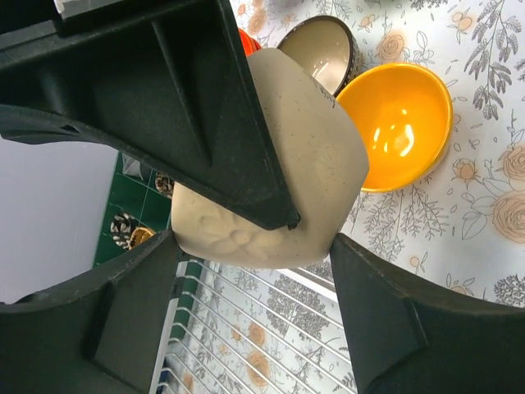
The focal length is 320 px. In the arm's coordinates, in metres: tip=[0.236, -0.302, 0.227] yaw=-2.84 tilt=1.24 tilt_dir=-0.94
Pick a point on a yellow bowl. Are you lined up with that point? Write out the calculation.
Yellow bowl: at (398, 103)
Spot straight below the gripper: (253, 238)
Gap right in the image ≈ 0.017 m
Gap up in the image ≈ 0.137 m
Image right, in the arm's axes = (cos(yaw), sin(yaw)) = (cos(-2.84), sin(-2.84)) = (-0.955, -0.297)
Image up, in the arm's axes = (-sin(yaw), cos(yaw)) = (0.297, -0.955)
Move = gap right × image right + gap up × image up = 0.017 × (-0.955, -0.297) + 0.137 × (0.297, -0.955) = (0.024, -0.136) m
New position = tip + move = (0.236, -0.302) + (0.024, -0.136) = (0.260, -0.438) m
Length of the move = √(0.024² + (-0.136)²) = 0.138 m
Lined up (within 0.02 m)? 0.138 ≥ 0.02, so no
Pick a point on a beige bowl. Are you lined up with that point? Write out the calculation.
Beige bowl: at (321, 44)
Spot straight below the gripper: (253, 238)
Gap right in the image ≈ -0.051 m (measured in the arm's xy plane; from this camera angle, the point appears right of the landing spot)
Gap up in the image ≈ 0.230 m
Image right, in the arm's axes = (cos(yaw), sin(yaw)) = (cos(-2.84), sin(-2.84)) = (-0.955, -0.297)
Image up, in the arm's axes = (-sin(yaw), cos(yaw)) = (0.297, -0.955)
Move = gap right × image right + gap up × image up = -0.051 × (-0.955, -0.297) + 0.230 × (0.297, -0.955) = (0.117, -0.205) m
New position = tip + move = (0.236, -0.302) + (0.117, -0.205) = (0.353, -0.507) m
Length of the move = √(0.117² + (-0.205)²) = 0.236 m
Lined up (within 0.02 m)? 0.236 ≥ 0.02, so no
